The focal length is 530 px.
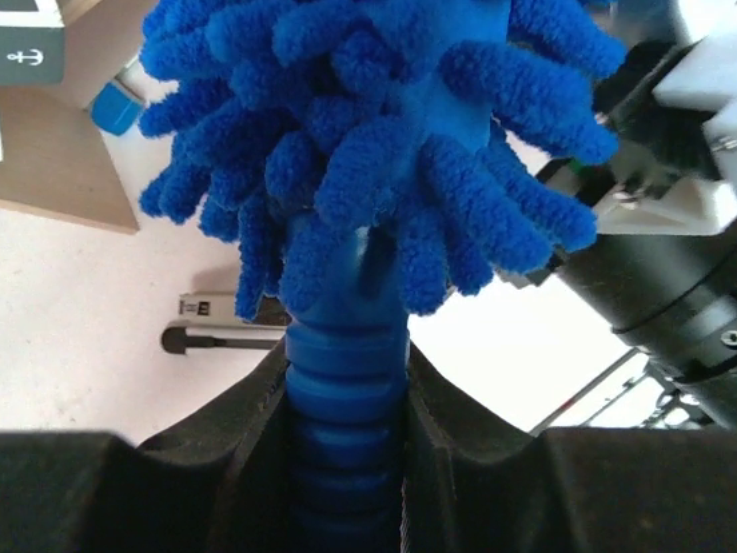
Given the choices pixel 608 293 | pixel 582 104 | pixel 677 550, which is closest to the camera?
pixel 677 550

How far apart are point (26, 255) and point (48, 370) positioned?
13.4 centimetres

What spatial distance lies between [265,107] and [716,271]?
0.444 ft

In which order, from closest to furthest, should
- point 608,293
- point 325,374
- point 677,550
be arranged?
point 677,550, point 325,374, point 608,293

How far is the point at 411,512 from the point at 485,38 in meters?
0.086

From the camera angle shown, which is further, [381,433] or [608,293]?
[608,293]

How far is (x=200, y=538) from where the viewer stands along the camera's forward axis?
2.13 inches

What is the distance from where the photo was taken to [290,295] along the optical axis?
9.4 cm

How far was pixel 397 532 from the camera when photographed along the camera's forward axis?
0.110 metres

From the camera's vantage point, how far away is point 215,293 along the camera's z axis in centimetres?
48.4

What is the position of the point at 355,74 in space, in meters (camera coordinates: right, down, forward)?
(-0.002, -0.032, 0.082)

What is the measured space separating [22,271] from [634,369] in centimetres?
63.1

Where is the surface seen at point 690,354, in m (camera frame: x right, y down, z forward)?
(0.099, 0.024, 0.163)

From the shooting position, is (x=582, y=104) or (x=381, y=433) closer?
(x=582, y=104)

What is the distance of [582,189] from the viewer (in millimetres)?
138

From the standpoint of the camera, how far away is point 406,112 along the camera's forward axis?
88mm

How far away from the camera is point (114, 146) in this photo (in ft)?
1.829

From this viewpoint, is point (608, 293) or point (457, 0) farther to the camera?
point (608, 293)

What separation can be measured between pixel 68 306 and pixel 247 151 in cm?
56.1

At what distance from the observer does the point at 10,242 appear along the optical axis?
0.588 metres

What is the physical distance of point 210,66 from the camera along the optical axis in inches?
3.58

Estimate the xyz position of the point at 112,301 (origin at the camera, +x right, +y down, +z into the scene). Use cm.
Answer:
(-27.2, 2.6, 54.6)

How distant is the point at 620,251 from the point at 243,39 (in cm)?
12.8
